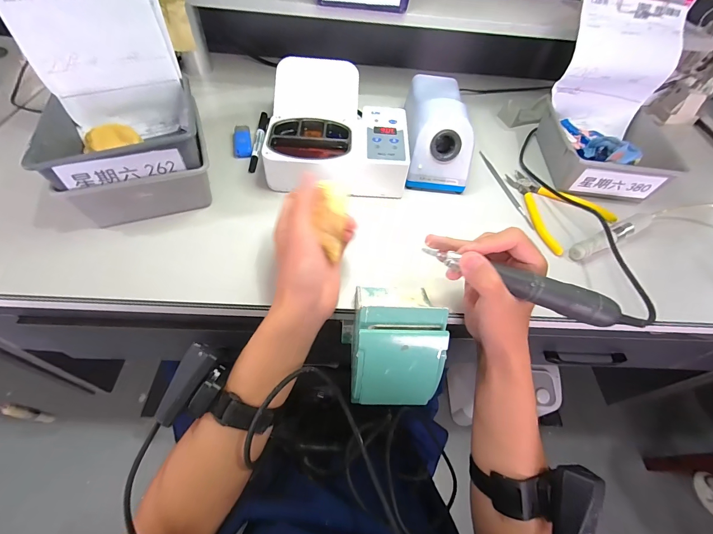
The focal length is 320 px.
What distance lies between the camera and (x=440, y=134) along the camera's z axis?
1.379 feet

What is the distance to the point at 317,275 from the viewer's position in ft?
0.976

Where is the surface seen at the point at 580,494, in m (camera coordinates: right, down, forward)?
(0.194, 0.198, 0.280)

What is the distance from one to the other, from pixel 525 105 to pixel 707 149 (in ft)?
1.162

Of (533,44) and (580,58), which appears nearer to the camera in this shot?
(580,58)

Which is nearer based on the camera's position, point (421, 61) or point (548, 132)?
point (548, 132)

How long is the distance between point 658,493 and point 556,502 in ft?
3.977

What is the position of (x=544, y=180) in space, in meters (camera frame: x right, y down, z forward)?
(0.281, -0.129, 0.482)

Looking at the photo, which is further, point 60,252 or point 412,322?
point 60,252

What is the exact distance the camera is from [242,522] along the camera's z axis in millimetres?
301

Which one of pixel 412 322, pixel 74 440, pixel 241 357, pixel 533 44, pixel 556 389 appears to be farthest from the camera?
pixel 74 440

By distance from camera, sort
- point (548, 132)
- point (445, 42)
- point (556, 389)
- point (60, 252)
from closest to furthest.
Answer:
point (60, 252) < point (548, 132) < point (445, 42) < point (556, 389)

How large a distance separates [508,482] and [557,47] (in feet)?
2.537

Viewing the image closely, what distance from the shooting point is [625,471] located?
104.4cm

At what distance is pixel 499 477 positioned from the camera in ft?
1.035

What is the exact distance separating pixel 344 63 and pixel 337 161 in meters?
0.197

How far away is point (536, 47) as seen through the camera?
26.47 inches

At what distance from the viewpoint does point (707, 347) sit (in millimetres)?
517

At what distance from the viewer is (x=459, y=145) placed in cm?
42.2

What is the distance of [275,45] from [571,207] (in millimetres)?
636

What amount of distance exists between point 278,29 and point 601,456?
1489 mm

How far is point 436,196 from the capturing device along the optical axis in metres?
0.460

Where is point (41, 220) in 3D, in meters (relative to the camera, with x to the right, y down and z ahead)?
(-0.362, -0.053, 0.372)
